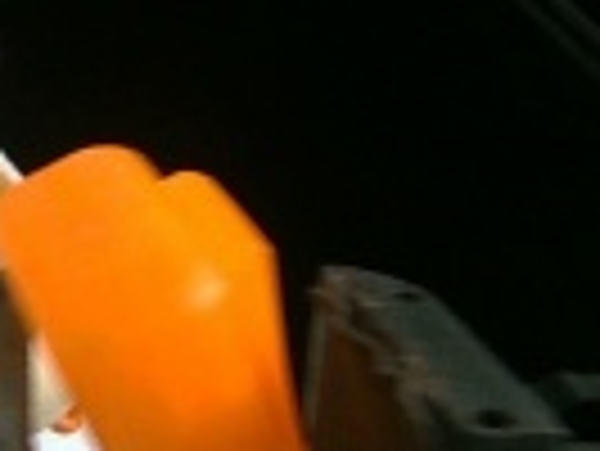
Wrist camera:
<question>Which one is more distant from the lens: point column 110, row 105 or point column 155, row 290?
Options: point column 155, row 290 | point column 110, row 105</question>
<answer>point column 110, row 105</answer>
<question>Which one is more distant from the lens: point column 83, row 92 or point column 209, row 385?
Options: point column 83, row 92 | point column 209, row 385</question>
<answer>point column 83, row 92</answer>
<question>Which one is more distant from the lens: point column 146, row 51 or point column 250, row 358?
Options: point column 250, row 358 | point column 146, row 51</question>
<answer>point column 146, row 51</answer>
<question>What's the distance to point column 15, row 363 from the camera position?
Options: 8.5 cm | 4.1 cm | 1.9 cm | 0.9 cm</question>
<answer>8.5 cm</answer>
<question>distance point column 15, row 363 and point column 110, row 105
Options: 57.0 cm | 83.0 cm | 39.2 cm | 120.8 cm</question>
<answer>120.8 cm</answer>
